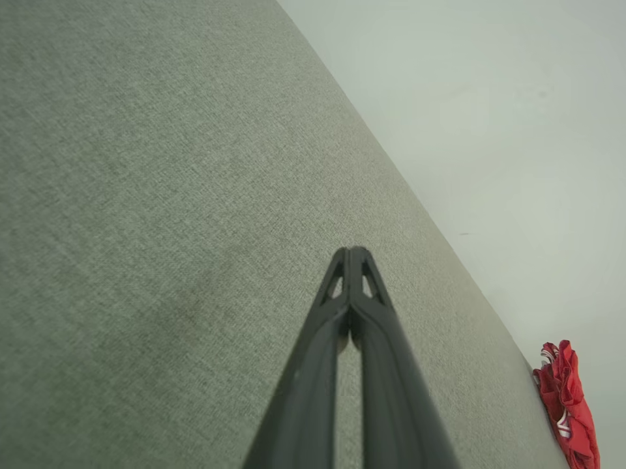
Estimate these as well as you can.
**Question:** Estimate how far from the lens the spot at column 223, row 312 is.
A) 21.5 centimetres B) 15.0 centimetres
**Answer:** B

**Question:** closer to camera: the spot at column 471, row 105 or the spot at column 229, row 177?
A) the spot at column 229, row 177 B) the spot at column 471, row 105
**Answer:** A

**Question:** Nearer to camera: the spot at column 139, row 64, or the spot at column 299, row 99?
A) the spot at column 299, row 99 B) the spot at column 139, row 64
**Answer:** B

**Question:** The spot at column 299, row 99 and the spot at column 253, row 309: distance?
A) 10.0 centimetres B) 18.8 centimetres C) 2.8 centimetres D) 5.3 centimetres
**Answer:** B

